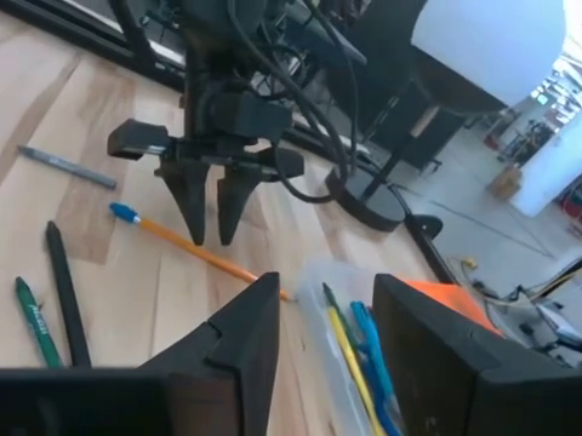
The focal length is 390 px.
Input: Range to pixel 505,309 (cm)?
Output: 304.6 centimetres, roughly.
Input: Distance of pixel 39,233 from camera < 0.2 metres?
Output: Nope
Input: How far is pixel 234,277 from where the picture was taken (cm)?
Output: 38.4 centimetres from the camera.
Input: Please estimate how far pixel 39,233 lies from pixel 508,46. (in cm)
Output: It's about 57.9 centimetres.
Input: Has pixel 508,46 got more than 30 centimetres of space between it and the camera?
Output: Yep
